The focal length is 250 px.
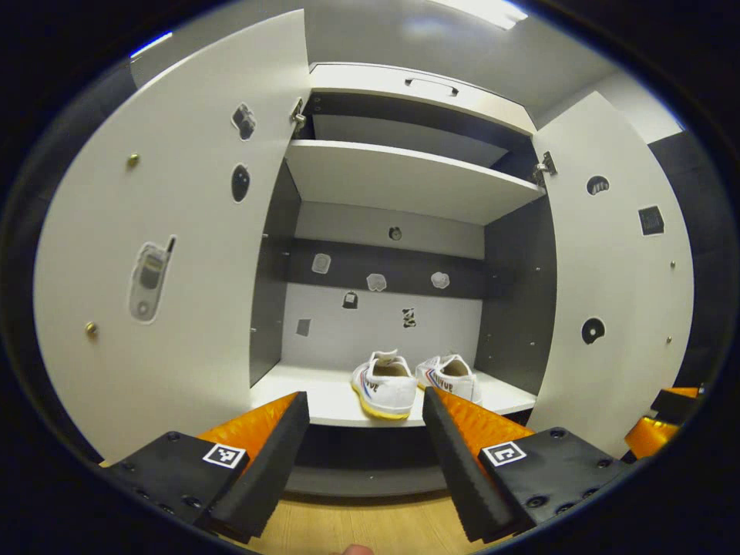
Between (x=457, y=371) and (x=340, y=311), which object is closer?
(x=457, y=371)

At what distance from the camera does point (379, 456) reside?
392 mm

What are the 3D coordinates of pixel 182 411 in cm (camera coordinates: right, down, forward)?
(-13.9, 11.3, 11.7)

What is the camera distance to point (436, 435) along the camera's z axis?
0.101 metres

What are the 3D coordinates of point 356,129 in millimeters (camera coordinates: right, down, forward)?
(-30, -404, 495)

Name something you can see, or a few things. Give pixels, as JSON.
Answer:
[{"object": "handle", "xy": [455, 91]}]

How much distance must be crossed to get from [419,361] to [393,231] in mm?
384

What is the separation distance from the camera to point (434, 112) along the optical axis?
398mm

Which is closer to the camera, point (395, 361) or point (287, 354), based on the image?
point (395, 361)

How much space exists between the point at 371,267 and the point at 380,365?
0.292m

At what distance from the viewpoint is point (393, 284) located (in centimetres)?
59.8

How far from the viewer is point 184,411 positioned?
0.394 ft

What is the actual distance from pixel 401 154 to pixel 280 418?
42.2 cm

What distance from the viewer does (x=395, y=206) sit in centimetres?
58.5

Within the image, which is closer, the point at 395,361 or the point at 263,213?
the point at 263,213

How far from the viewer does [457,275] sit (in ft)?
2.027

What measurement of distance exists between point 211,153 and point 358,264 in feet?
1.536

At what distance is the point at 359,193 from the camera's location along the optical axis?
0.528m
